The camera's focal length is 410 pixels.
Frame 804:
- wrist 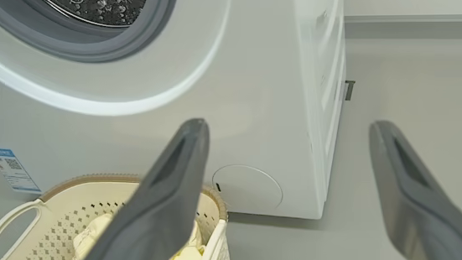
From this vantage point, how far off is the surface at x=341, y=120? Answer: ~880 millimetres
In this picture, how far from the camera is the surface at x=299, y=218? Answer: ~687 millimetres
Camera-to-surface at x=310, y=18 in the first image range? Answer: ~490 millimetres
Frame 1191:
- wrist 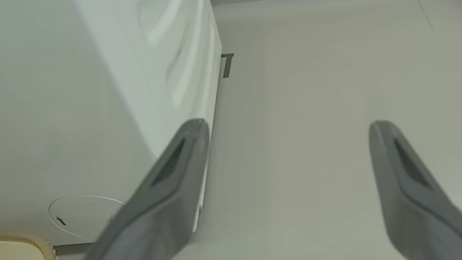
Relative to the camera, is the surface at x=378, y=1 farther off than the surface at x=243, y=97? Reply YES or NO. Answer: YES
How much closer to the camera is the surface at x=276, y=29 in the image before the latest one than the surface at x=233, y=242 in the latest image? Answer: 123 millimetres
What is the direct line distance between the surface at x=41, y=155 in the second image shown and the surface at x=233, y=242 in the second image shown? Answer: ~270 millimetres
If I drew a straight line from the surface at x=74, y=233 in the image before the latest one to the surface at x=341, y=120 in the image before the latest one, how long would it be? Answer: ~556 millimetres
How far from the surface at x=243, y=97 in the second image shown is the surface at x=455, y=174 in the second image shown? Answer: ~399 millimetres
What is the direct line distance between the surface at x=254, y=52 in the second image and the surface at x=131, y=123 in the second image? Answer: ~540 millimetres
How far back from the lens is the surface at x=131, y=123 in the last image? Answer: ~416 millimetres
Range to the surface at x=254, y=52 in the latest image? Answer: ~909 millimetres
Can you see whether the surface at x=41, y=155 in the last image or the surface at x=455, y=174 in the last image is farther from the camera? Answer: The surface at x=455, y=174 in the last image
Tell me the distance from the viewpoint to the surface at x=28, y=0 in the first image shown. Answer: ~610 millimetres
